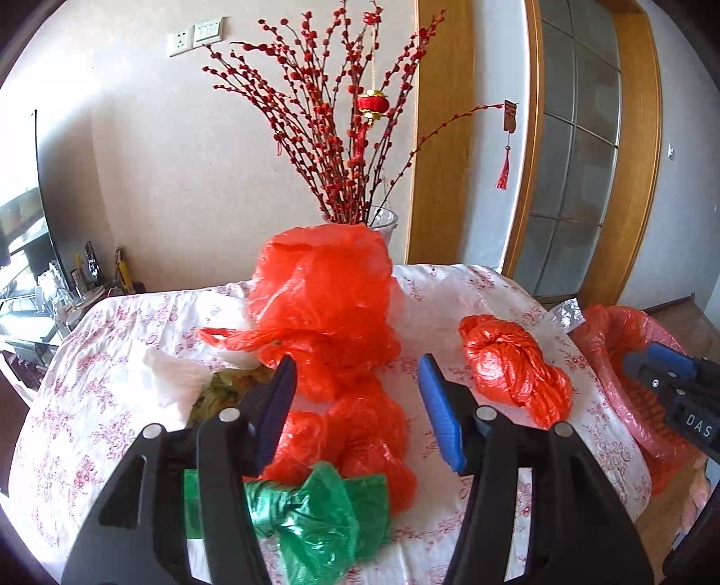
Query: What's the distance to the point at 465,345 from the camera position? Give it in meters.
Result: approx. 0.227 m
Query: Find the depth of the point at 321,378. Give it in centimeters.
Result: approx. 18.7 cm
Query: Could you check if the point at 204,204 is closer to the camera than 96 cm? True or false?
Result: true
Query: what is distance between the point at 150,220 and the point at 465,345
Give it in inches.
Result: approx. 36.7 in
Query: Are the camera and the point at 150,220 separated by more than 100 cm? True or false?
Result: false
